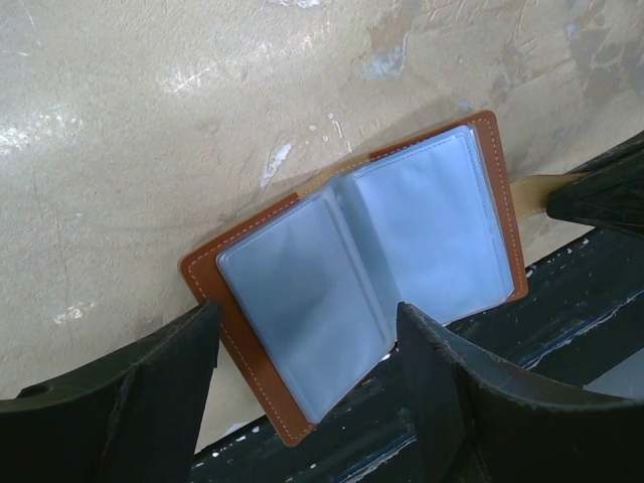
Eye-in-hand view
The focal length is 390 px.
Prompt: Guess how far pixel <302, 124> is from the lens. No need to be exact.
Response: 17 centimeters

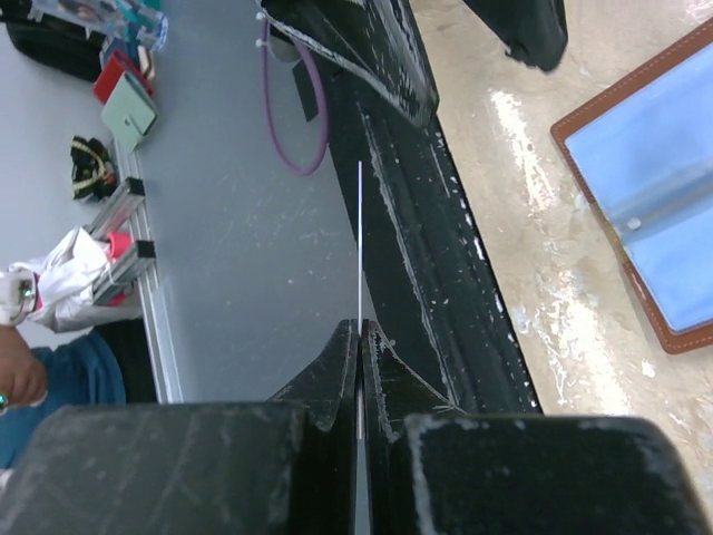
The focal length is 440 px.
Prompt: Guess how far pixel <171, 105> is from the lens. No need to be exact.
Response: 63 centimeters

